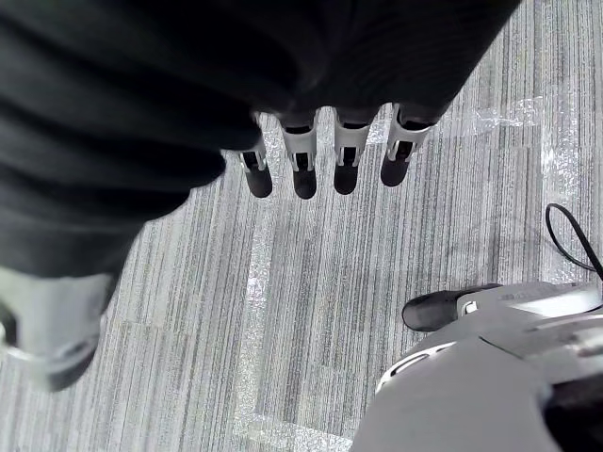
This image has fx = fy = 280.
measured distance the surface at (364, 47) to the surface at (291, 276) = 59.3 centimetres
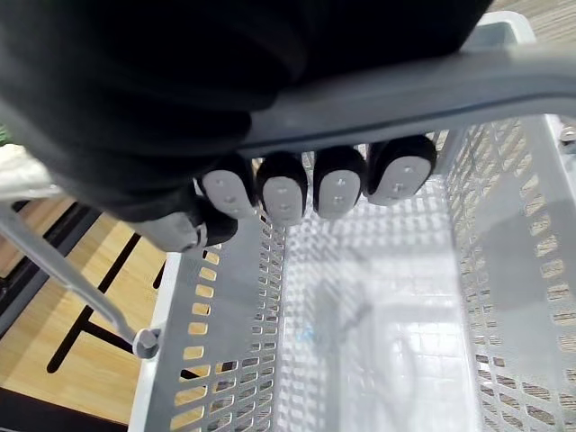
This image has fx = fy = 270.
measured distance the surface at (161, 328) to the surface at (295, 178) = 15.7 centimetres
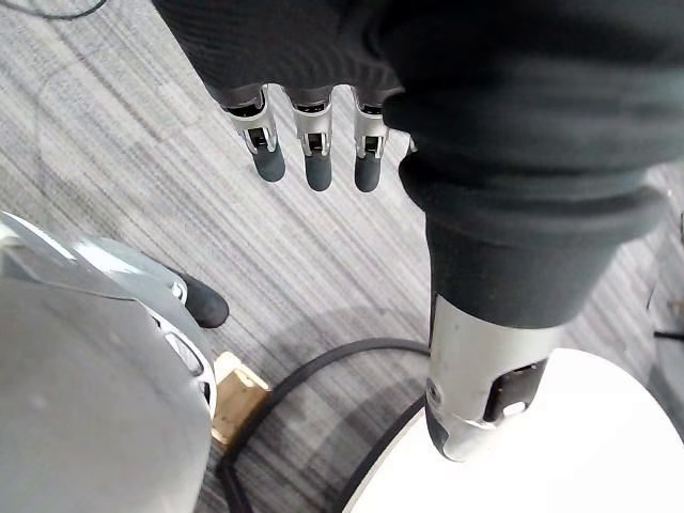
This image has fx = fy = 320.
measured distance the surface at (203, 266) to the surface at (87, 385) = 46.6 centimetres
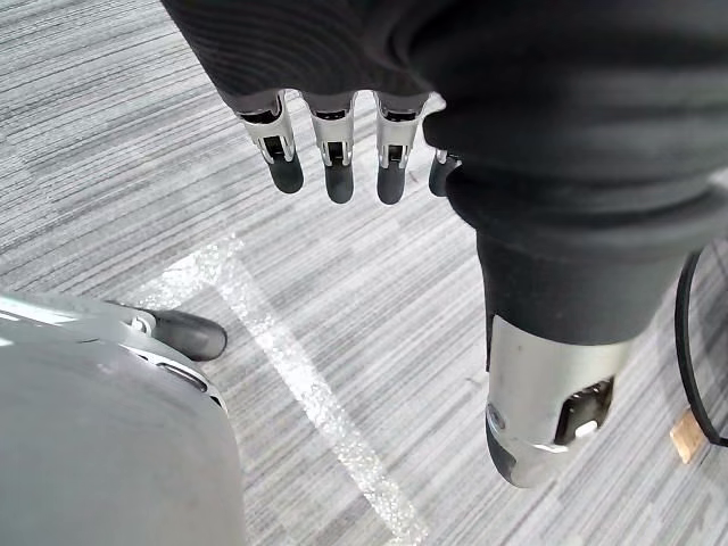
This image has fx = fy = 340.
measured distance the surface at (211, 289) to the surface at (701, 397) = 129.9 centimetres
